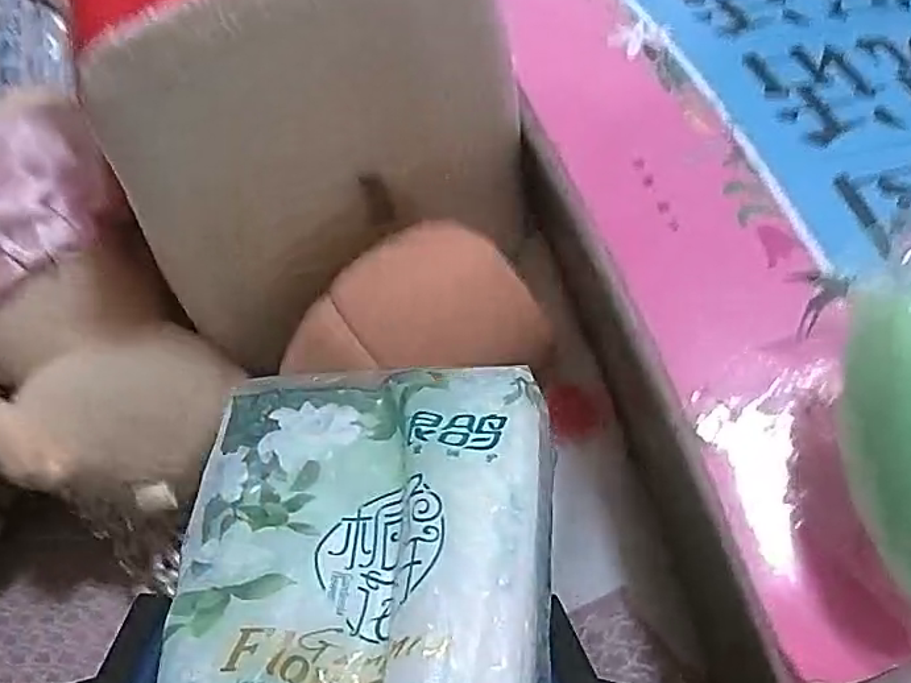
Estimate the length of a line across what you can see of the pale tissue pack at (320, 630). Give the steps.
True size ≈ 5.0 cm
Opposite edges: (165, 630), (547, 630)
Size in the image = 547 - 165 = 382 px
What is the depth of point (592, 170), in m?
0.185
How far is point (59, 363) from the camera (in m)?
0.150
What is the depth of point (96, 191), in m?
0.159
